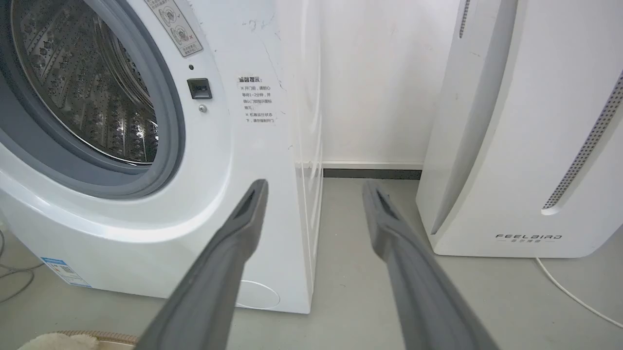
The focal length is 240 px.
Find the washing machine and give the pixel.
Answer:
(231, 202)

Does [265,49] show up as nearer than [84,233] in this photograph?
Yes

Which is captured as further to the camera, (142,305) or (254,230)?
(142,305)

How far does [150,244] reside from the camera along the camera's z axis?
1.329ft

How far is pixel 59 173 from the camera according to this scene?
0.365 meters

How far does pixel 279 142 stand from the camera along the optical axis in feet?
0.865

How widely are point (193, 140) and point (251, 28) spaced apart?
0.523ft

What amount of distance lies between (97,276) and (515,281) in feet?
3.167

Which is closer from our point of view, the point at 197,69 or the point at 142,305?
the point at 197,69

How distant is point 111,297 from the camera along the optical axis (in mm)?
567

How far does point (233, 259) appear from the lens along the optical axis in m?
0.075

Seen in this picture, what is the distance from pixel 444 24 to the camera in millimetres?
604

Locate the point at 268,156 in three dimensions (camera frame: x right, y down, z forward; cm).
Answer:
(-4.8, -1.9, 27.6)

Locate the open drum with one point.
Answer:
(97, 82)

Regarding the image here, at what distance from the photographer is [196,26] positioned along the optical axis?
8.81 inches

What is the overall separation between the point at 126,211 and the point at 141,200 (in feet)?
0.166

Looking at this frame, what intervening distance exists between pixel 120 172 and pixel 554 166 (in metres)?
0.779

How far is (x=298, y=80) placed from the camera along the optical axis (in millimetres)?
296

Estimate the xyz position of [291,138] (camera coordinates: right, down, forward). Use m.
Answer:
(-0.020, -0.037, 0.260)
